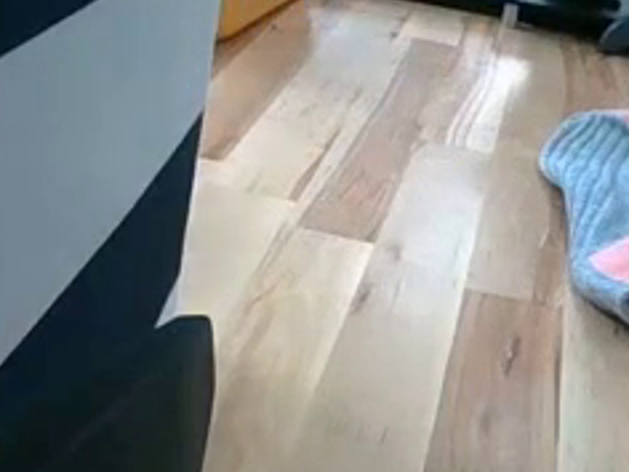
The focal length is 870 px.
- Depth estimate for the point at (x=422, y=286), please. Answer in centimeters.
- 38.3 centimeters
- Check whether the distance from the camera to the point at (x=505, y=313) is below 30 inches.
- yes
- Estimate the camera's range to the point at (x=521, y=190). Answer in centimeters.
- 47.4 centimeters
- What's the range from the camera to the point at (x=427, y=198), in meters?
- 0.453 meters
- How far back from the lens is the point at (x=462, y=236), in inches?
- 16.7 inches
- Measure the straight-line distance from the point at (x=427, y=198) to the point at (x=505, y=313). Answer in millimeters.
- 102 millimeters
